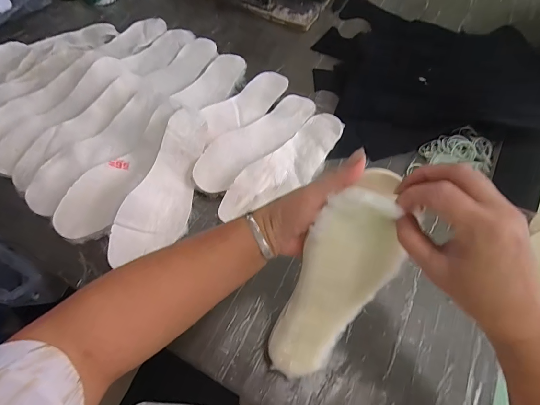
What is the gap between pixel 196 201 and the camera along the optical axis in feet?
1.667

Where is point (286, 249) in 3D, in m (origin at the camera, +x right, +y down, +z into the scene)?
(0.016, 0.047, 0.326)

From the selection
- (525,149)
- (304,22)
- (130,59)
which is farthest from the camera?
(304,22)

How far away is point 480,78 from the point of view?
628 mm

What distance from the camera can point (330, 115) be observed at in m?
0.585

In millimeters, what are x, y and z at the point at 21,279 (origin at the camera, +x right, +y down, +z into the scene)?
(-478, 149, 622)

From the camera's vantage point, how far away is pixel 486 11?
77.7cm

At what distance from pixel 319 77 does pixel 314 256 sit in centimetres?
47.1

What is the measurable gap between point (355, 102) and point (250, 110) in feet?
0.647

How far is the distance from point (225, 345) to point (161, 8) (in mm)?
744

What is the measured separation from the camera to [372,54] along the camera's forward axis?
2.187 feet

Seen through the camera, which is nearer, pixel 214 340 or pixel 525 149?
pixel 214 340

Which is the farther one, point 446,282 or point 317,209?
point 317,209

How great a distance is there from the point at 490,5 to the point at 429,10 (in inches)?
6.33

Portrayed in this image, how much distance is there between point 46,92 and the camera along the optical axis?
0.573 metres

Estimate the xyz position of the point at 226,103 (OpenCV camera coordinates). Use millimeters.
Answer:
(-78, -179, 585)

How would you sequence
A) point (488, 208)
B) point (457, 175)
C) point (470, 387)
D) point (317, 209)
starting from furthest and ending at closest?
point (470, 387) > point (317, 209) > point (457, 175) > point (488, 208)

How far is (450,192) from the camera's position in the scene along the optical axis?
0.226m

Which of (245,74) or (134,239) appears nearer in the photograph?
(134,239)

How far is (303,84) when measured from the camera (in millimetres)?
643

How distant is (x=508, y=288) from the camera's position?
211 mm

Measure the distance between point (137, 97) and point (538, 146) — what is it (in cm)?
68.1

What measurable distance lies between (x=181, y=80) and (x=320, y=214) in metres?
0.447
